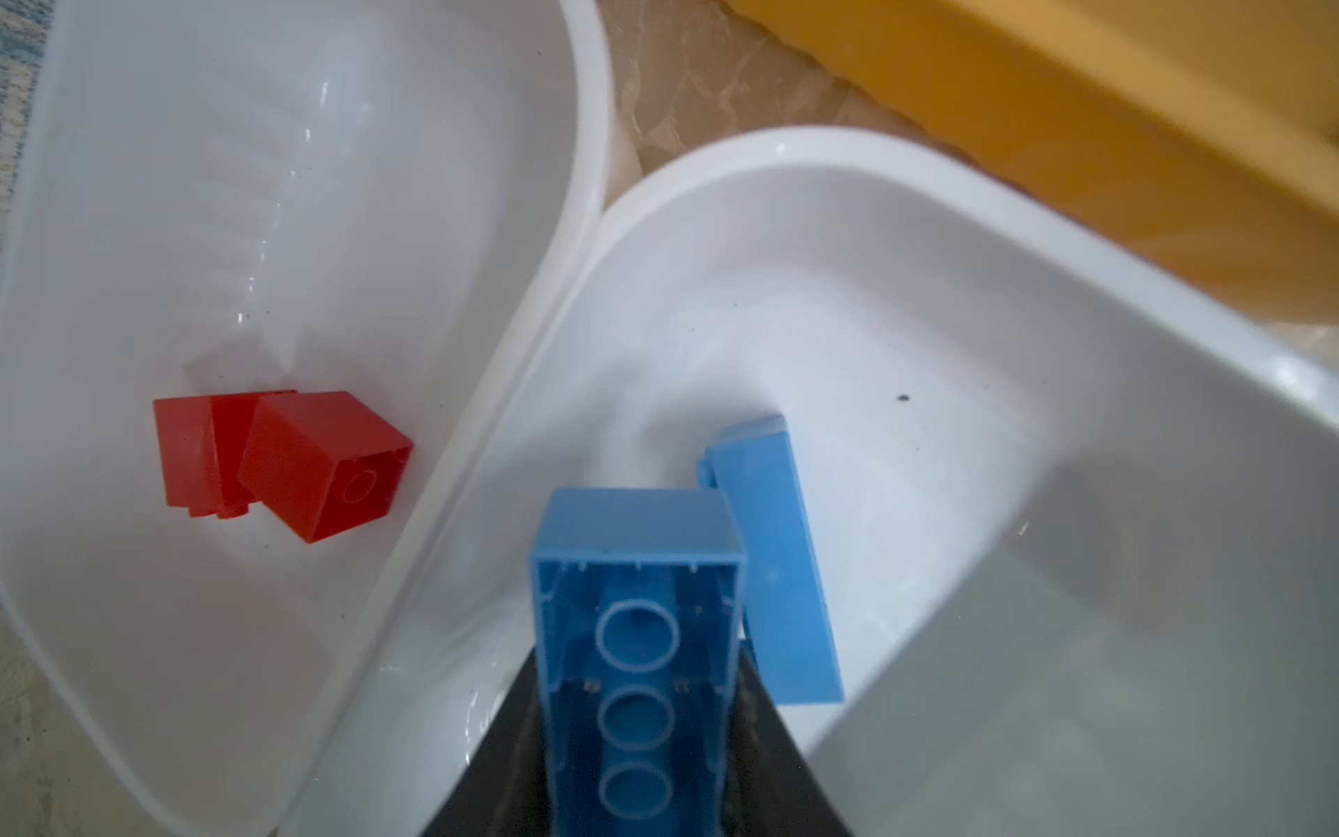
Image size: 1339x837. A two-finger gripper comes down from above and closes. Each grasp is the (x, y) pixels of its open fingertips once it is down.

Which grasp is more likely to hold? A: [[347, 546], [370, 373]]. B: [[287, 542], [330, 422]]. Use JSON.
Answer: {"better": "A", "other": "finger_hits_object"}

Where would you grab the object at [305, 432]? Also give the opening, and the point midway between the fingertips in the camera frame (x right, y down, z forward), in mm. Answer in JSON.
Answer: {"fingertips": [[312, 372], [381, 540]], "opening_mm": 66, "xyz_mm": [-113, 18, 179]}

